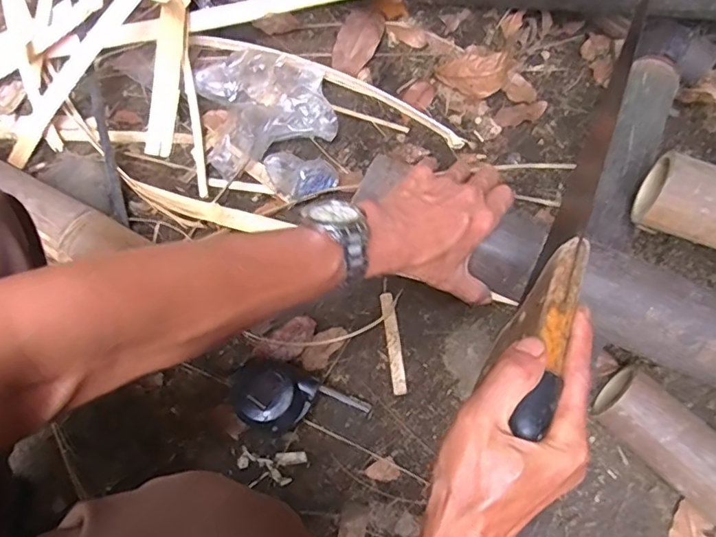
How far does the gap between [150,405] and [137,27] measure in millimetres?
494

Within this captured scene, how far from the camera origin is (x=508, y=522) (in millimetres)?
296

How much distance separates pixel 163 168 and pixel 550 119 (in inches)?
20.42

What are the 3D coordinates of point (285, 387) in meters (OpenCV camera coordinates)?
(-0.072, 0.118, 0.547)

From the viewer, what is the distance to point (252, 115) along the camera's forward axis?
712 mm

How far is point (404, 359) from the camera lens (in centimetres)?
58.7

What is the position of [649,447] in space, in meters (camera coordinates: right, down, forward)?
(0.270, 0.166, 0.511)

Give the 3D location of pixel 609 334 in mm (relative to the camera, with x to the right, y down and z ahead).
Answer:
(207, 54, 455)

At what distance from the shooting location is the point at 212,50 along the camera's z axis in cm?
78.4

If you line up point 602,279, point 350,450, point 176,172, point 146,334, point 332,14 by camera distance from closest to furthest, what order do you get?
point 146,334, point 602,279, point 350,450, point 176,172, point 332,14

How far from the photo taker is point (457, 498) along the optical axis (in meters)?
0.296

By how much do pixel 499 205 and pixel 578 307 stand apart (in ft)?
0.456

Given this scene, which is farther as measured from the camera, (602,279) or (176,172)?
(176,172)

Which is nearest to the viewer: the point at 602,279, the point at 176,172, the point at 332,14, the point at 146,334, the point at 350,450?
the point at 146,334

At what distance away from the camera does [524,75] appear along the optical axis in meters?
0.771

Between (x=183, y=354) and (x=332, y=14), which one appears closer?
(x=183, y=354)

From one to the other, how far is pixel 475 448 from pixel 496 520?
40 millimetres

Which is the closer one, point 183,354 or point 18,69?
point 183,354

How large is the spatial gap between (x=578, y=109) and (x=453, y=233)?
0.441 meters

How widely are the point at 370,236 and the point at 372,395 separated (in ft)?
0.819

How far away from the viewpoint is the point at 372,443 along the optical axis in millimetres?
568

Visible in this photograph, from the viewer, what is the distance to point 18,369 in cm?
22.8

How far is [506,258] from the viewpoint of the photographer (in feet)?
1.484
